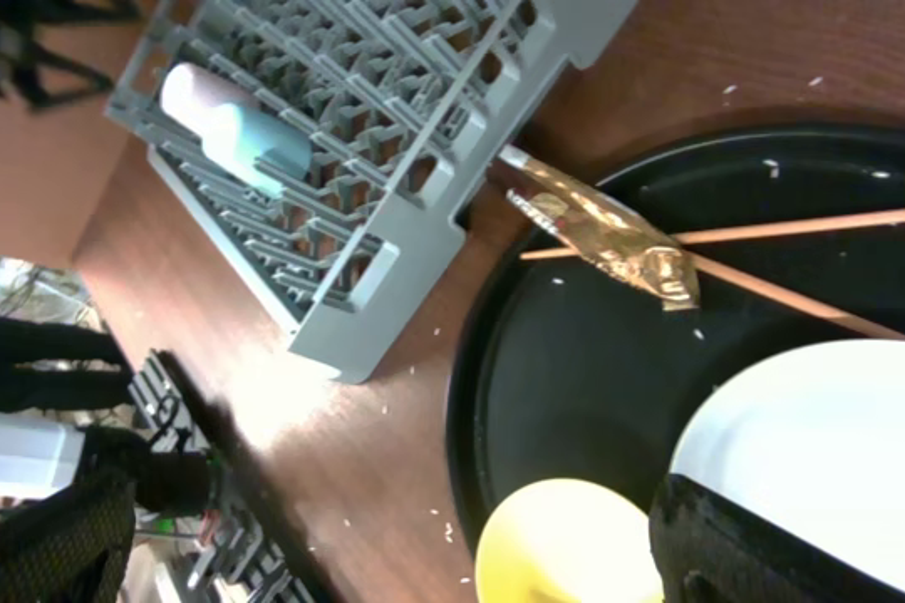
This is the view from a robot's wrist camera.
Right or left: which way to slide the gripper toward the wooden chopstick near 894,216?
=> Right
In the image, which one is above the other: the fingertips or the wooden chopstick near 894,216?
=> The wooden chopstick near 894,216
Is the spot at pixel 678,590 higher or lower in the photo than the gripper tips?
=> Lower
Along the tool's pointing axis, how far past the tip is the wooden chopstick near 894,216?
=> 210mm
